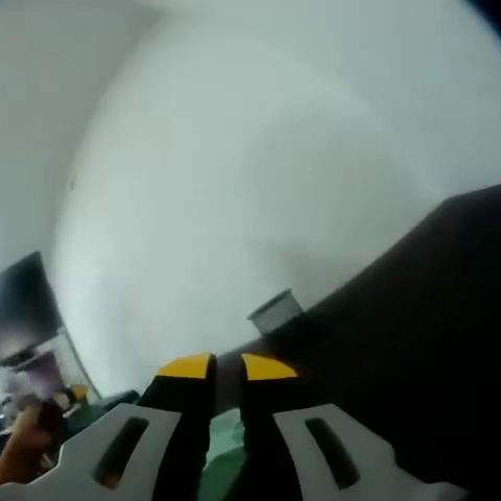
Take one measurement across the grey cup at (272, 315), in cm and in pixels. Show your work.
Physical span: about 7.8 cm
Endpoints: (255, 326), (296, 300)
Span in the image = sqrt((296 - 255)^2 + (326 - 300)^2) = 49 px
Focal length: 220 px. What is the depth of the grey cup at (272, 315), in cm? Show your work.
Distance from the camera = focal length * physical span / span in the image = 220 * 7.8 / 49 = 35.0 cm
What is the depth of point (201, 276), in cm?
77.5
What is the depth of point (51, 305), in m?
0.646
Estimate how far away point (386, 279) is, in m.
0.301
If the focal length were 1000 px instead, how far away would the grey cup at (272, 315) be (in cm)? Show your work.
Distance from the camera = focal length * physical span / span in the image = 1000 * 7.8 / 49 = 159.2 cm
